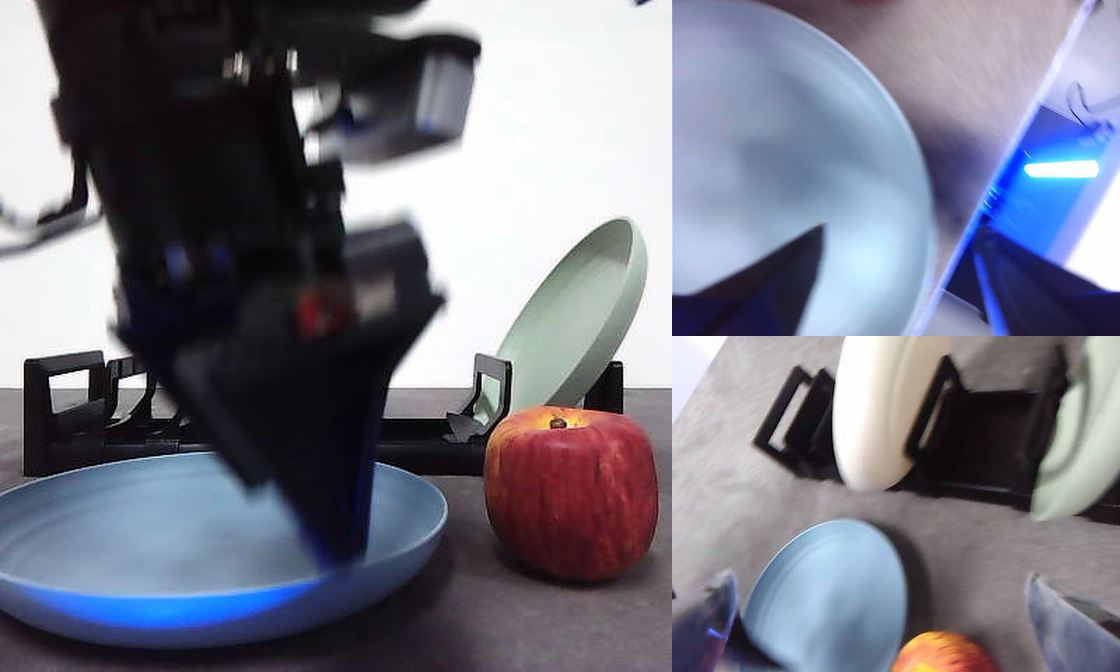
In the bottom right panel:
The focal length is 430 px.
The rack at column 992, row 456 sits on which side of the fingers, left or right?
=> right
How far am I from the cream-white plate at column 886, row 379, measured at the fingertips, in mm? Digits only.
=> 197
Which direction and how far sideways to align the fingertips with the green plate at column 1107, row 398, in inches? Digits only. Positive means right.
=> +4.0
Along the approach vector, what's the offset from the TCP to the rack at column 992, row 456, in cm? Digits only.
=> 27.5
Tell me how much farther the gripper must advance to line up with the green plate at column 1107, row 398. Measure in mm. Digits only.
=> 85
